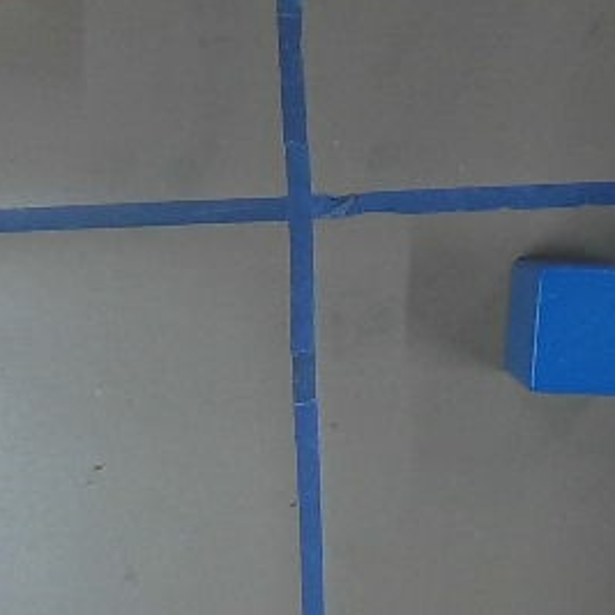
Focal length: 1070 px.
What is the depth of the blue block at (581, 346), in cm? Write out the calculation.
Physical span ≈ 5.0 cm
Edges: (577, 393), (589, 264)
Apparent span = √((589 − 577)² + (393 − 264)²) = 130 px
Depth = focal length × physical span ÷ apparent span = 1070 × 5.0 ÷ 130 = 41.2 cm
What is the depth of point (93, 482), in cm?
47.7
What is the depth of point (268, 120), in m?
0.444
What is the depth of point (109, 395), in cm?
46.8
